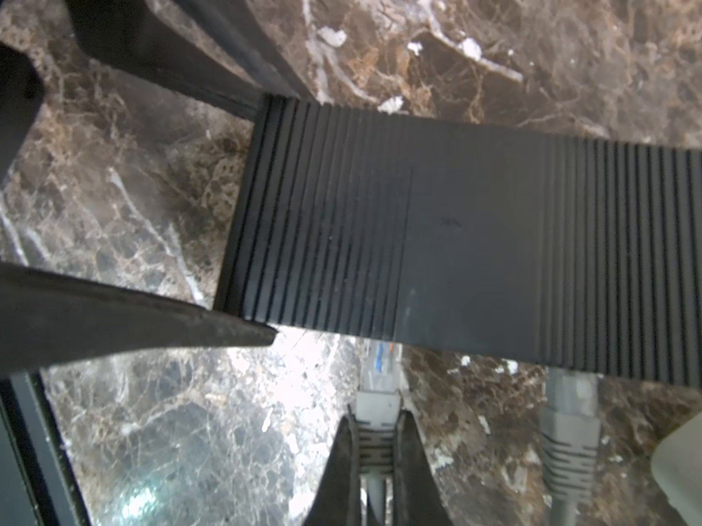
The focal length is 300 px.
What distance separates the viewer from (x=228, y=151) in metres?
0.134

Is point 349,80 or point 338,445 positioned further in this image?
point 349,80

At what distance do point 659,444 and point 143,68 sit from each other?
0.725ft

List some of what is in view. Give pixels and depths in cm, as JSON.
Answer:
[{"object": "grey plug", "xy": [378, 382], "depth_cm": 8.7}]

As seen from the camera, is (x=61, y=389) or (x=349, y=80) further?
(x=61, y=389)

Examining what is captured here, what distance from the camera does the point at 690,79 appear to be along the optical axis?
102 millimetres

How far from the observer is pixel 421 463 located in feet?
0.232

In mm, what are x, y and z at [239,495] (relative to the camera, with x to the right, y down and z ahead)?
(-46, 92, 130)

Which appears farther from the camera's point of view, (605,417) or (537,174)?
(605,417)

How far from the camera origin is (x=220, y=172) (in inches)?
5.30

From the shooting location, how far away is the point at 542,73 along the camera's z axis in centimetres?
11.1

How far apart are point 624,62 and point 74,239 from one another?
0.245m

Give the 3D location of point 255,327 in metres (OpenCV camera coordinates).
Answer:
(-0.027, 0.017, 0.087)

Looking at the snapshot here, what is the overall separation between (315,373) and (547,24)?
16.4 cm

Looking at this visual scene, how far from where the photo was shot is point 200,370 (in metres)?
0.134

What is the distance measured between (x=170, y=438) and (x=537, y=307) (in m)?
0.153

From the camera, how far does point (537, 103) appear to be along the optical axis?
0.112 metres

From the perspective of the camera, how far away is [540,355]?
0.239 feet
